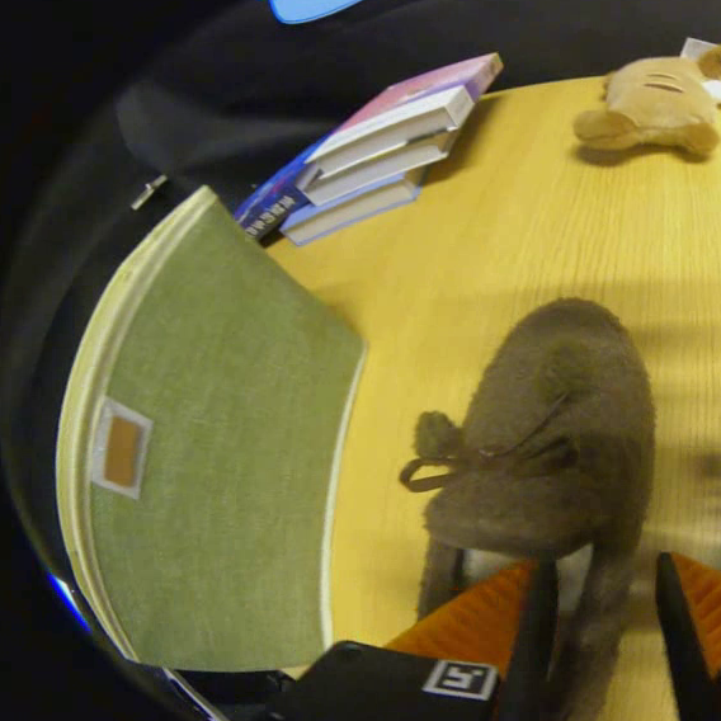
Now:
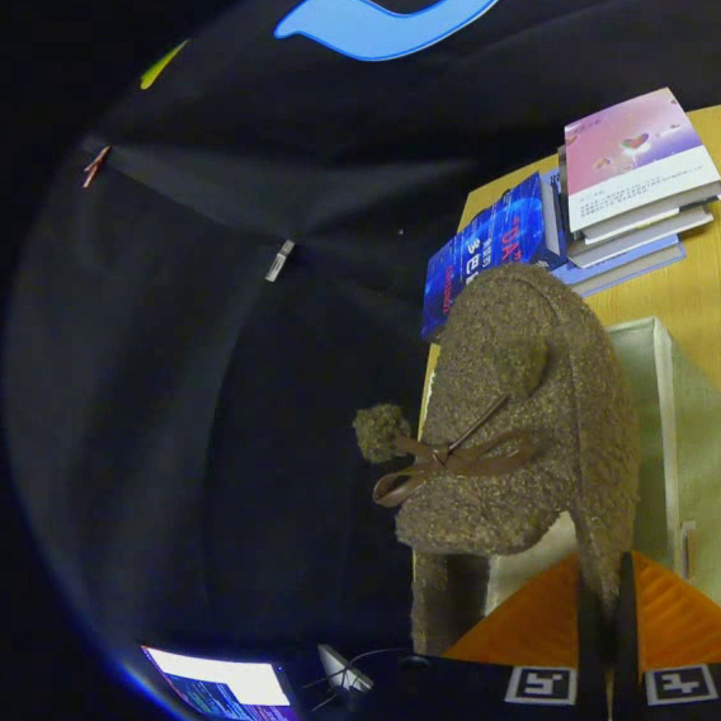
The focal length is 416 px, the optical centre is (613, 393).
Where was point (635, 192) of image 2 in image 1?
[373, 125]
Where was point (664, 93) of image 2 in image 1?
[489, 57]
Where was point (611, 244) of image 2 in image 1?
[343, 180]
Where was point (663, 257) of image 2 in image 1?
[389, 198]
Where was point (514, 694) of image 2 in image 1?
on the gripper
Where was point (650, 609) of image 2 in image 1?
on the gripper
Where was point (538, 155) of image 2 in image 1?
hidden
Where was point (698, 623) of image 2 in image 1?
on the gripper
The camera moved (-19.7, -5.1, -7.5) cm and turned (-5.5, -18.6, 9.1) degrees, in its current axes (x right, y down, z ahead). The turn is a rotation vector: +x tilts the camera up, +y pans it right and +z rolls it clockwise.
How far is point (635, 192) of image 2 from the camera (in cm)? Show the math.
In image 1: (373, 125)
Lens distortion: too large to triangulate
Estimated depth ≈ 36.6 cm
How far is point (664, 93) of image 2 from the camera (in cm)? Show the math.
In image 1: (489, 57)
Lens distortion: too large to triangulate
Estimated depth ≈ 40.8 cm
